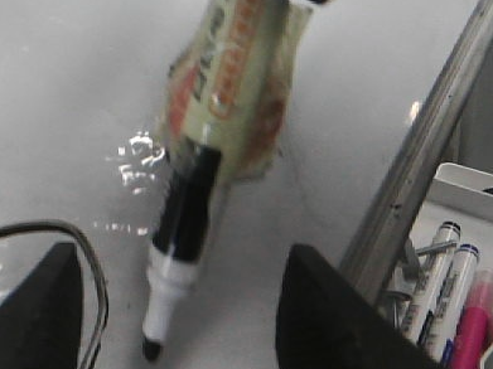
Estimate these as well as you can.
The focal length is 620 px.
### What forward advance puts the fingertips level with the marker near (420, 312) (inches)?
9.3

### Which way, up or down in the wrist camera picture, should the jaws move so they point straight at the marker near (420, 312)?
down

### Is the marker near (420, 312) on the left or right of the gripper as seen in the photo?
right

